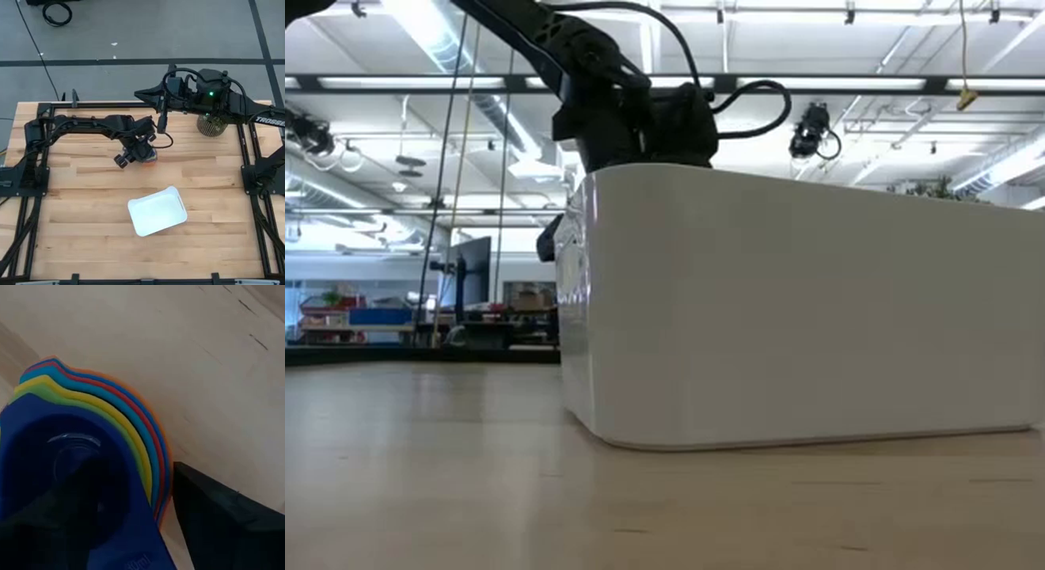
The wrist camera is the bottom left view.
Estimate the camera's range to the measuring cups at (x=69, y=396). Give it in m.
Looks like 0.090 m.
Camera distance of the spot at (x=248, y=516)? Give it in m.
About 0.065 m.
Could you work out the distance between the dark navy cup at (x=32, y=456) and the measuring cups at (x=69, y=396)? Give it in m.
Somewhere around 0.026 m.
Need depth of the dark navy cup at (x=32, y=456) from the camera. Give it in m.
Roughly 0.090 m from the viewpoint.
